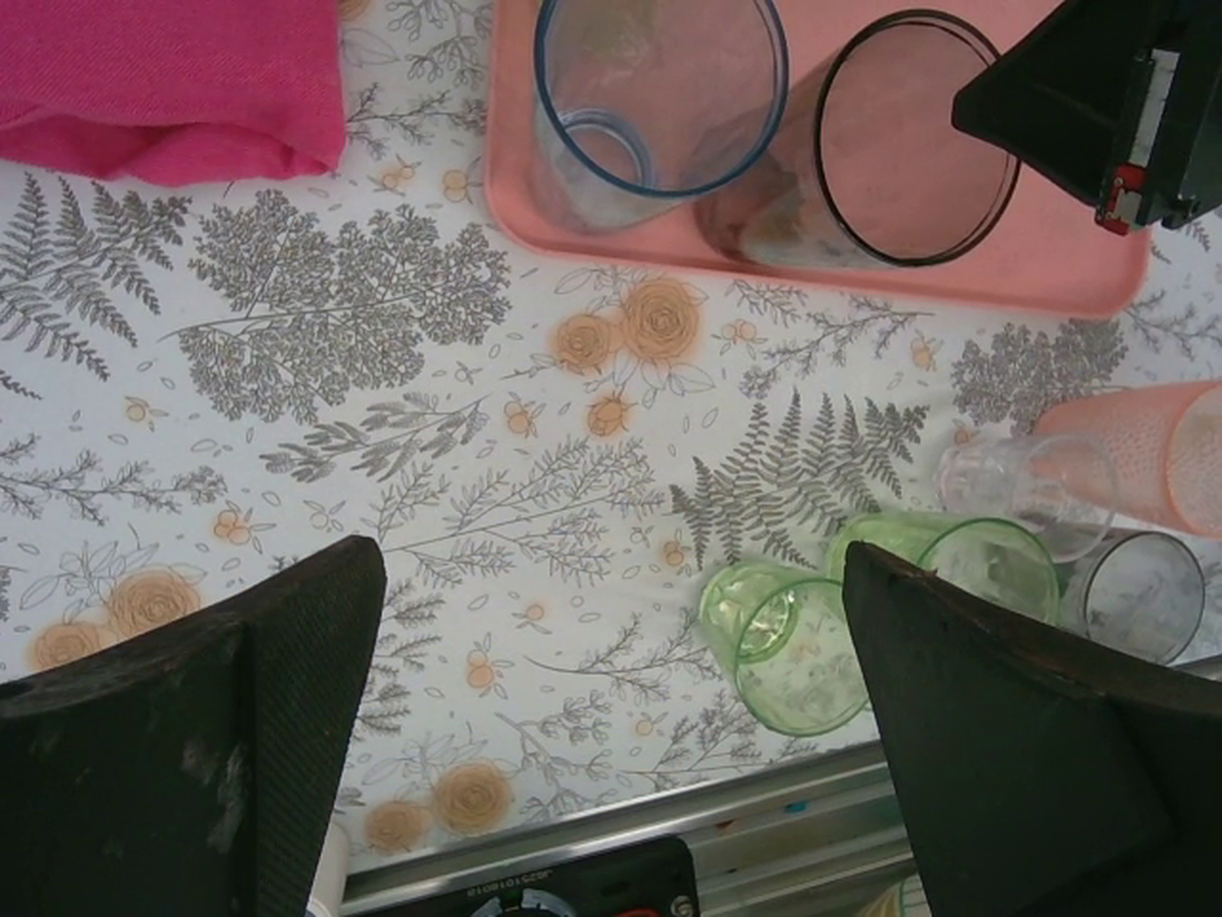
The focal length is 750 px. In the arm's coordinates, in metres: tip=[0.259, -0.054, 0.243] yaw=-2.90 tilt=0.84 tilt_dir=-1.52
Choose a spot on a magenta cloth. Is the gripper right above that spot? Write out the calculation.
Magenta cloth: at (155, 90)
Where the gripper would land: (517, 475)
Offset right in the image ≈ -0.148 m
Offset up in the image ≈ 0.160 m
Image right, in the arm's axes = (cos(yaw), sin(yaw)) = (cos(-2.90), sin(-2.90)) = (-0.971, -0.239)
Image up, in the arm's axes = (-sin(yaw), cos(yaw)) = (0.239, -0.971)
Move = offset right × image right + offset up × image up = -0.148 × (-0.971, -0.239) + 0.160 × (0.239, -0.971) = (0.182, -0.120) m
Goal = tip + move = (0.259, -0.054) + (0.182, -0.120) = (0.441, -0.174) m
Length of the move = √(0.182² + (-0.120)²) = 0.218 m
Lined up (within 0.02 m)? 0.218 ≥ 0.02, so no
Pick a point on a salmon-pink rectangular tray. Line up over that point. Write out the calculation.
Salmon-pink rectangular tray: at (1051, 262)
Where the gripper would land: (517, 475)
Offset right in the image ≈ 0.306 m
Offset up in the image ≈ 0.118 m
Image right, in the arm's axes = (cos(yaw), sin(yaw)) = (cos(-2.90), sin(-2.90)) = (-0.971, -0.239)
Image up, in the arm's axes = (-sin(yaw), cos(yaw)) = (0.239, -0.971)
Move = offset right × image right + offset up × image up = 0.306 × (-0.971, -0.239) + 0.118 × (0.239, -0.971) = (-0.269, -0.188) m
Goal = tip + move = (0.259, -0.054) + (-0.269, -0.188) = (-0.010, -0.242) m
Length of the move = √((-0.269)² + (-0.188)²) = 0.328 m
Lined up before the move (within 0.02 m)? 0.328 ≥ 0.02, so no
